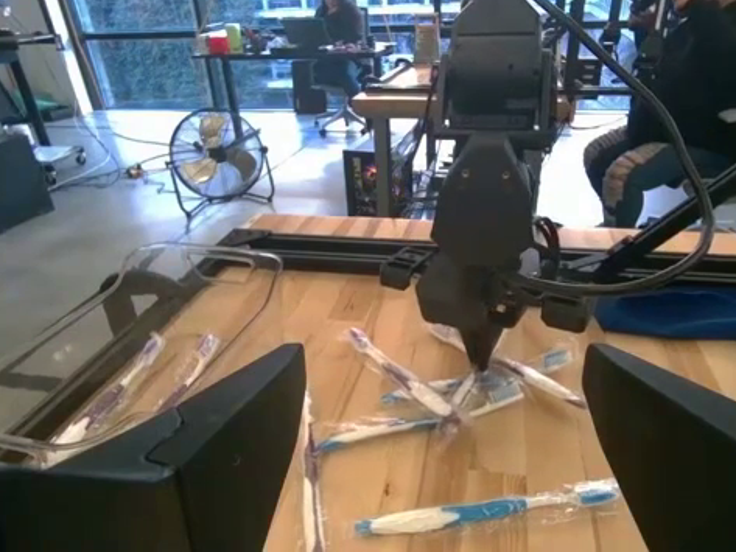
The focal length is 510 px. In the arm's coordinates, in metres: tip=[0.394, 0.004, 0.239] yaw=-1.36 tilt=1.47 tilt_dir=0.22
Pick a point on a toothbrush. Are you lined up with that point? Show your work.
Toothbrush: at (588, 495)
Going straight down, the gripper lands: below the image
Offset right in the image ≈ 0.110 m
Offset up in the image ≈ 0.164 m
Image right, in the arm's axes = (cos(yaw), sin(yaw)) = (cos(-1.36), sin(-1.36)) = (0.209, -0.978)
Image up, in the arm's axes = (-sin(yaw), cos(yaw)) = (0.978, 0.209)
Move = offset right × image right + offset up × image up = 0.110 × (0.209, -0.978) + 0.164 × (0.978, 0.209) = (0.183, -0.073) m
New position = tip + move = (0.394, 0.004) + (0.183, -0.073) = (0.577, -0.069) m
Distance to move = √(0.183² + (-0.073)²) = 0.197 m
Lined up (within 0.02 m)? 0.197 ≥ 0.02, so no
